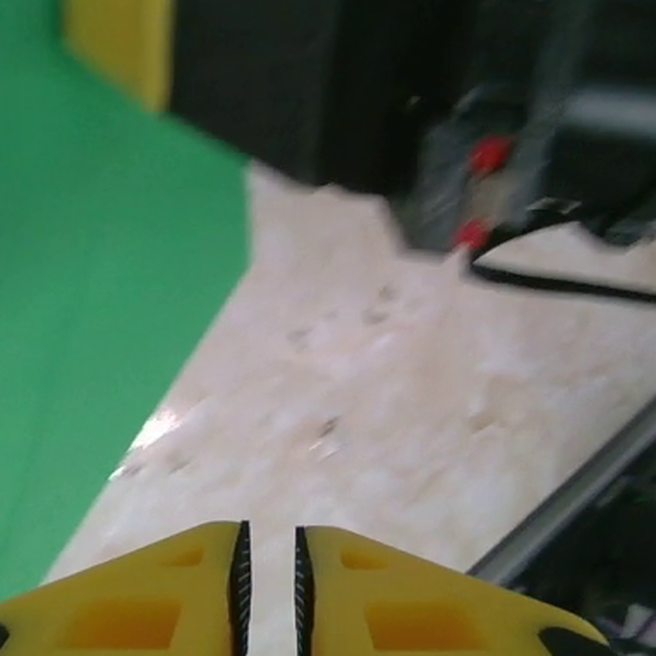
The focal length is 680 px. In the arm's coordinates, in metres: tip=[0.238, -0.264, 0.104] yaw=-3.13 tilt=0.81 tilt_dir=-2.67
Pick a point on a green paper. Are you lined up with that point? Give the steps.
Green paper: at (76, 222)
Spot straight below the gripper: (8, 414)
Error right in the image ~ 0.019 m
Error up in the image ~ 0.046 m
Image right, in the arm's axes = (cos(yaw), sin(yaw)) = (cos(-3.13), sin(-3.13)) = (-1.000, -0.012)
Image up, in the arm's axes = (-sin(yaw), cos(yaw)) = (0.012, -1.000)
Move = error right * image right + error up * image up = 0.019 * (-1.000, -0.012) + 0.046 * (0.012, -1.000) = (-0.018, -0.046) m
Goal = tip + move = (0.238, -0.264) + (-0.018, -0.046) = (0.220, -0.310) m
Distance to move = sqrt((-0.018)**2 + (-0.046)**2) = 0.049 m
Lined up (within 0.02 m)? 0.049 >= 0.02, so no
